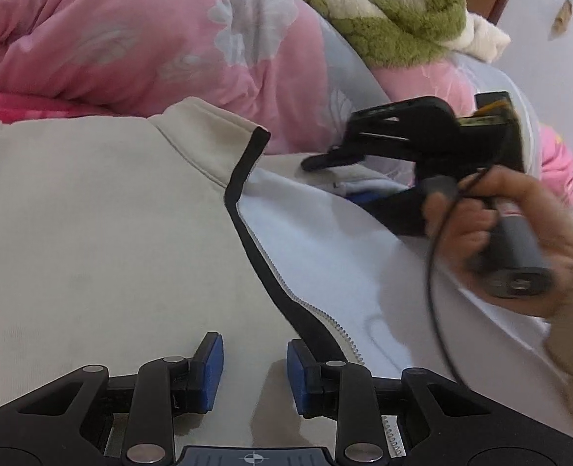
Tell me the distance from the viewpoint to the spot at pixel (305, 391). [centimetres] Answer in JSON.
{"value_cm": 9.9}
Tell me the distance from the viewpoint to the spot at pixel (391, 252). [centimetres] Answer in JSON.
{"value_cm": 27.5}
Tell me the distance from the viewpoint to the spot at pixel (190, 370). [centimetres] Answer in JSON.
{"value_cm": 10.3}
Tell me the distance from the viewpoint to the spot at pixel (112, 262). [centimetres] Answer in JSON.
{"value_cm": 15.7}
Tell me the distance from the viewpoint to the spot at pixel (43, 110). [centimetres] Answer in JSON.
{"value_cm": 25.0}
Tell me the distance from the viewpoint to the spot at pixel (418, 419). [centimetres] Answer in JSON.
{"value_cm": 7.5}
